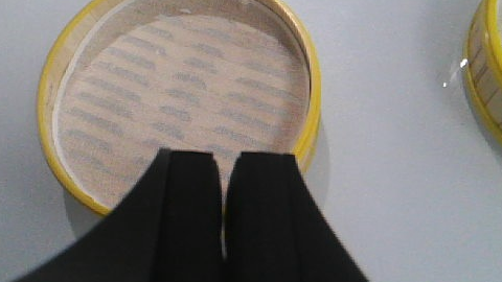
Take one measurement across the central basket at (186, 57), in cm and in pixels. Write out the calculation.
Real size ≈ 22.2 cm
Edge pixels: (38, 112), (314, 50)
Apparent size = √((314 − 38)² + (112 − 50)²) = 283 px
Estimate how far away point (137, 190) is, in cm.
9.5
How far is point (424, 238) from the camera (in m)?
0.376
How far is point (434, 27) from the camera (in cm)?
45.3
